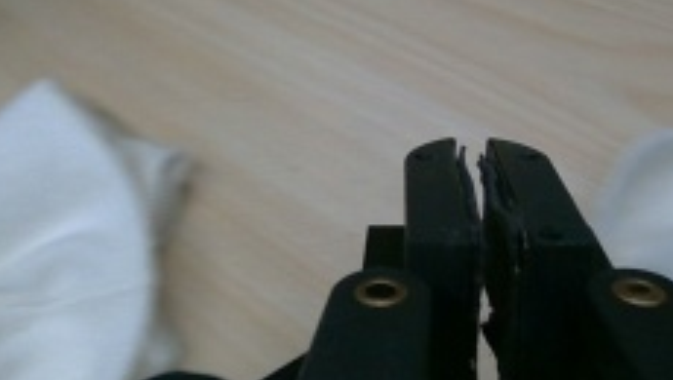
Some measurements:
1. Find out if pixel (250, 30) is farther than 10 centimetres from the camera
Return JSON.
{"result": true}
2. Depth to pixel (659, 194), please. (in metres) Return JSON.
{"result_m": 0.155}
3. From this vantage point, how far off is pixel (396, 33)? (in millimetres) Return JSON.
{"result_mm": 201}
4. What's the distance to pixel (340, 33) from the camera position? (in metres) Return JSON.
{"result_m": 0.205}
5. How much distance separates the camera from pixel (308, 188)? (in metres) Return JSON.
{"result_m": 0.177}
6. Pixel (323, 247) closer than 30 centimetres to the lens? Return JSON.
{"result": true}
